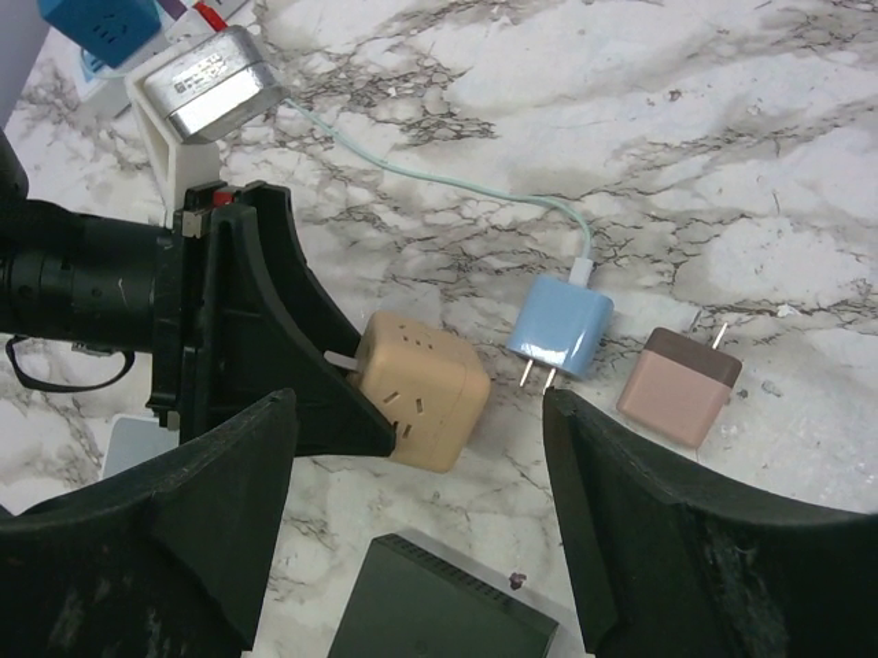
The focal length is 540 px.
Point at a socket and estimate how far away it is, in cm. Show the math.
Location: (421, 376)
Edge pixels: (392, 458), (438, 329)
Apparent span = sqrt((438 - 392)^2 + (458 - 329)^2) = 137 px
Physical span ≈ 6.6 cm
Depth = focal length * physical span / apparent span = 540 * 6.6 / 137 = 26.0 cm
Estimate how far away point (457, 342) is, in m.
0.269
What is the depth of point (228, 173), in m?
0.418
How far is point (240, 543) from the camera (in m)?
0.107
